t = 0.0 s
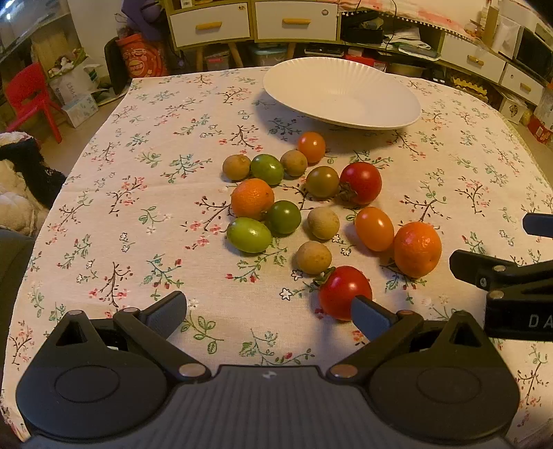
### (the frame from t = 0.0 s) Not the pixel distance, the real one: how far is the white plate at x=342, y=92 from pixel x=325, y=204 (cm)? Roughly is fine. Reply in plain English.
Best guess: 21 cm.

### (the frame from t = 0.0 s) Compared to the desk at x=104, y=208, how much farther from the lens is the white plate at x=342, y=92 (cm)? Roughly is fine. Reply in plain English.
My estimate is 8 cm.

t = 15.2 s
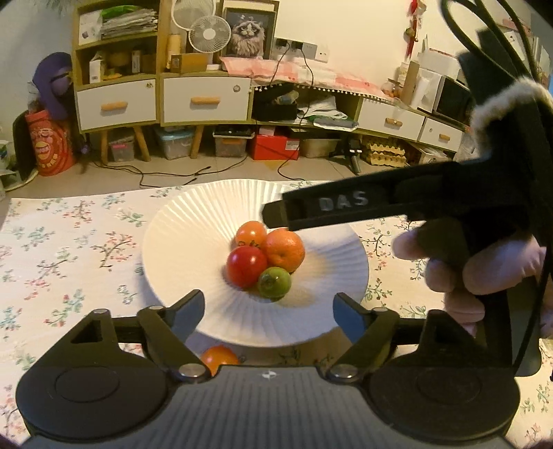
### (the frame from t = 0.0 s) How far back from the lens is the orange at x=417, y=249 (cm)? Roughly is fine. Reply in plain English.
Around 17 cm.

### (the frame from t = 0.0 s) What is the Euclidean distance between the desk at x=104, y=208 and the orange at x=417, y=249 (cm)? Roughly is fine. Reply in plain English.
They're about 30 cm apart.

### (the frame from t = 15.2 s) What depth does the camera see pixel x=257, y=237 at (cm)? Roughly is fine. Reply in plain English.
The camera is 25 cm from pixel x=257, y=237.

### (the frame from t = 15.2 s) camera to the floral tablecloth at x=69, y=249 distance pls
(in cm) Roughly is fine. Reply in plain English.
Approximately 24 cm.

